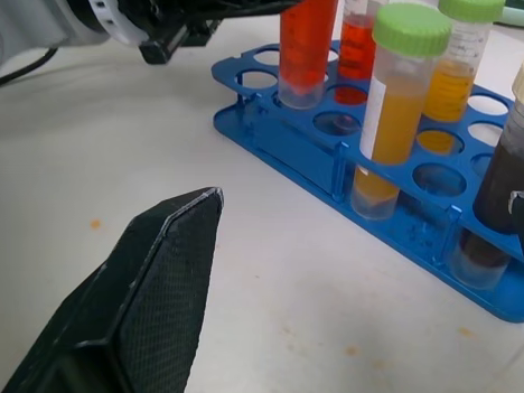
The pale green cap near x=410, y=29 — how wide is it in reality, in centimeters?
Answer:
3.1 centimeters
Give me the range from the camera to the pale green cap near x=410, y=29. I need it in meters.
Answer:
0.180 meters
